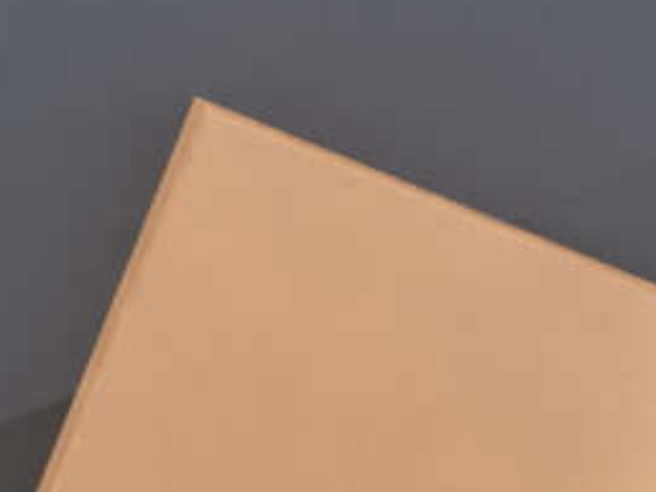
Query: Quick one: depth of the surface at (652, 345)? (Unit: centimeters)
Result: 18.2
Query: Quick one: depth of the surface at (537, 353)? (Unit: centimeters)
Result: 18.0
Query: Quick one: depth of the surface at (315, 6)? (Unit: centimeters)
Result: 21.9
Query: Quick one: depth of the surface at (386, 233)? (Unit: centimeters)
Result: 17.6
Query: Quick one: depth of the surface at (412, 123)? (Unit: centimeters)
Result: 22.4
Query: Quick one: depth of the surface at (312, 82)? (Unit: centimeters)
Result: 22.1
